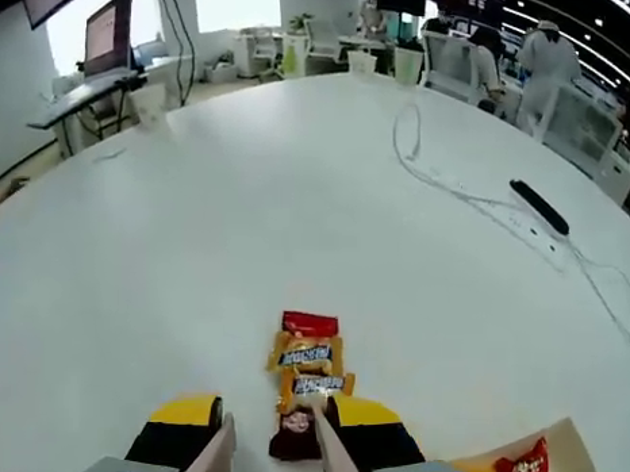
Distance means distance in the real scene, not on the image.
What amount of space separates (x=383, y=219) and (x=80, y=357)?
29.2 centimetres

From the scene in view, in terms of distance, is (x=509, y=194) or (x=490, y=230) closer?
(x=490, y=230)

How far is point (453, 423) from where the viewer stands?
137 mm

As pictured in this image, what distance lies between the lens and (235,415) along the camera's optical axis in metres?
0.137

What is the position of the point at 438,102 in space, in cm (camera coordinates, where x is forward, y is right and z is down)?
(67.4, 34.8, -37.0)

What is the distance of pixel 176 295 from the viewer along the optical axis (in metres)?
0.196

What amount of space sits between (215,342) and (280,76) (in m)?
4.257

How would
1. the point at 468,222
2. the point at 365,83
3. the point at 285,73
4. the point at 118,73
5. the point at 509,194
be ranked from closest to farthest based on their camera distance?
the point at 468,222 < the point at 509,194 < the point at 118,73 < the point at 365,83 < the point at 285,73

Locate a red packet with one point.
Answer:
[527, 468]

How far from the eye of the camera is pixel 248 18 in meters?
3.696

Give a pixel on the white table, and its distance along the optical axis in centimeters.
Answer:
[149, 269], 21.2 centimeters

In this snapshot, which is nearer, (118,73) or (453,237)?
(453,237)

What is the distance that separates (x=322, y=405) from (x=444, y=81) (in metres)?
2.057

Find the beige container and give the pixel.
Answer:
(575, 465)

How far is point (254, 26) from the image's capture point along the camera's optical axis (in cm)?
381.6

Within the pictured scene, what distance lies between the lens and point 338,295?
20.7cm

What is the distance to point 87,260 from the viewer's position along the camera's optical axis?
214 millimetres

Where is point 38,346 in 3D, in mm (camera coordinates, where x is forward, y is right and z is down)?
(140, -228, 88)

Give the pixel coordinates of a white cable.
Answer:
(473,195)

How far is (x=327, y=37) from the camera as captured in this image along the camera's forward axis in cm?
289.2

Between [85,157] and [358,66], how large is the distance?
2.585 feet
